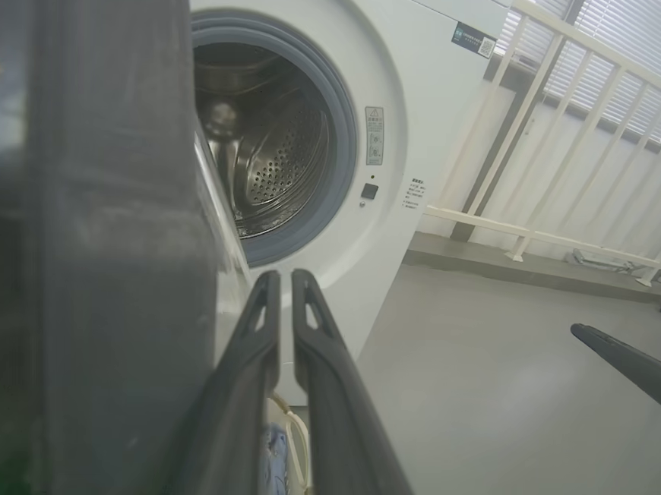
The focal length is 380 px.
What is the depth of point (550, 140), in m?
1.620
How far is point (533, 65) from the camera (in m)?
1.464
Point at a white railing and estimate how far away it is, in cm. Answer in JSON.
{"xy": [631, 228], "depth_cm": 191.4}
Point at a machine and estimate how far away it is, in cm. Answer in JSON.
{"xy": [344, 34], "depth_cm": 45.7}
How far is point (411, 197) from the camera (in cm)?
56.3
